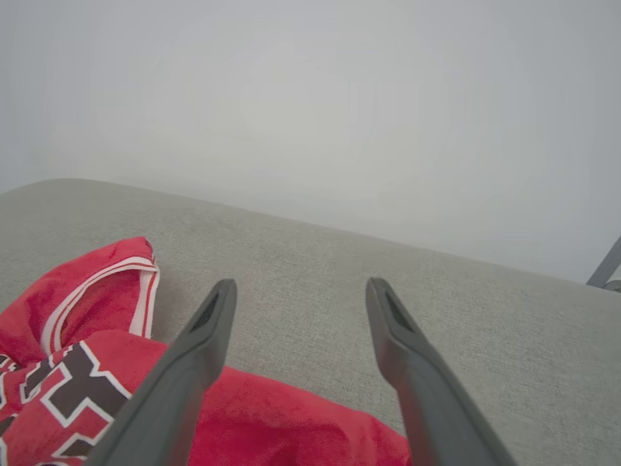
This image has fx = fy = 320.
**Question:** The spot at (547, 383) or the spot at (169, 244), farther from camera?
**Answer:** That would be the spot at (169, 244).

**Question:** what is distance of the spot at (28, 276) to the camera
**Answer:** Roughly 32.3 centimeters from the viewpoint.

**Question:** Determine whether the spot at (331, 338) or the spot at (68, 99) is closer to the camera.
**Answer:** The spot at (331, 338) is in front.

